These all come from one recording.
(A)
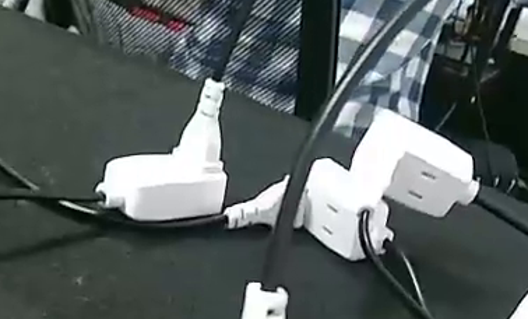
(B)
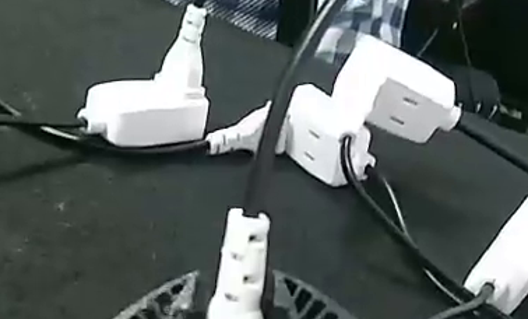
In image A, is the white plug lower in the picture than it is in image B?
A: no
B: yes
B
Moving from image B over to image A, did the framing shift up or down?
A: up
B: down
A
